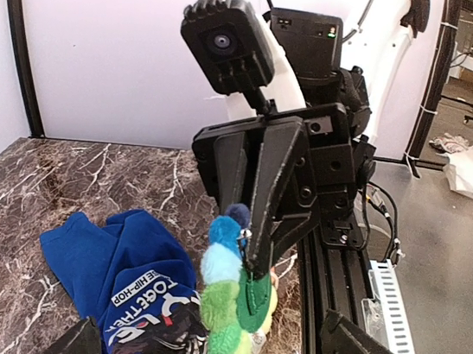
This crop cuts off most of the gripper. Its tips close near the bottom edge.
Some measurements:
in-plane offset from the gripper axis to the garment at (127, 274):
left by 8.2 centimeters, down by 13.1 centimeters
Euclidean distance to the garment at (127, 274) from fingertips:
23.5 centimeters
